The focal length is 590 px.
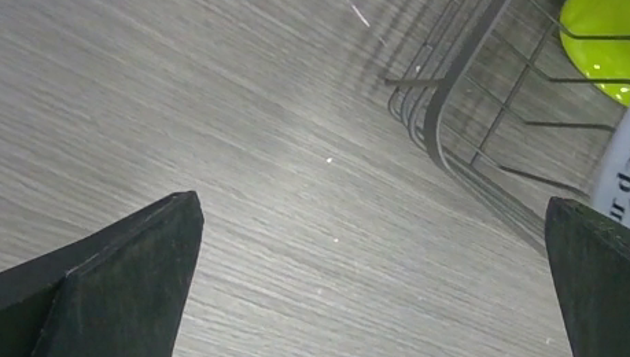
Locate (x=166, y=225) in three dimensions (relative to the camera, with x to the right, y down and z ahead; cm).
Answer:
(-3.1, 1.0, 13.0)

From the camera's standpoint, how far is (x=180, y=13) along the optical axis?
29.2cm

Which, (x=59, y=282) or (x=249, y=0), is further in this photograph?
(x=249, y=0)

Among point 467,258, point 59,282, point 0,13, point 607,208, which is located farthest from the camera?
point 467,258

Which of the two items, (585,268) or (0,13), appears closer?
(585,268)

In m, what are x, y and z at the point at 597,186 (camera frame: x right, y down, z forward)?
(0.099, 0.003, 0.199)

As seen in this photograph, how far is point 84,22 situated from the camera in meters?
0.282

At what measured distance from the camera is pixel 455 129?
347 mm

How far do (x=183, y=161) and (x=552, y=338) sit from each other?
0.271 meters

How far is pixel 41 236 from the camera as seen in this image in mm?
294

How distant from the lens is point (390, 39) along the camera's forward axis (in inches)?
12.81

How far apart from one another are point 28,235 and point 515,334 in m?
0.291

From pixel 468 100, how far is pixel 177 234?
9.83 inches

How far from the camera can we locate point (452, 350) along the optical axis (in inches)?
14.73

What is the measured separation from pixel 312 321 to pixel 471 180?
0.125 metres

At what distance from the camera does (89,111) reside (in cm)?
29.0

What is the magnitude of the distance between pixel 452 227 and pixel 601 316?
0.826 feet

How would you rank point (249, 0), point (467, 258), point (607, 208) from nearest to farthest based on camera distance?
point (607, 208) → point (249, 0) → point (467, 258)

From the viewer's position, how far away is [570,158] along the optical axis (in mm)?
375

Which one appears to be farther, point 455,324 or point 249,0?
point 455,324

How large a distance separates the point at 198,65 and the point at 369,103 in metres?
0.094

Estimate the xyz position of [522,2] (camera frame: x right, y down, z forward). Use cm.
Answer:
(12.7, -10.8, 34.5)

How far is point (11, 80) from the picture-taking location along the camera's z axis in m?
0.278
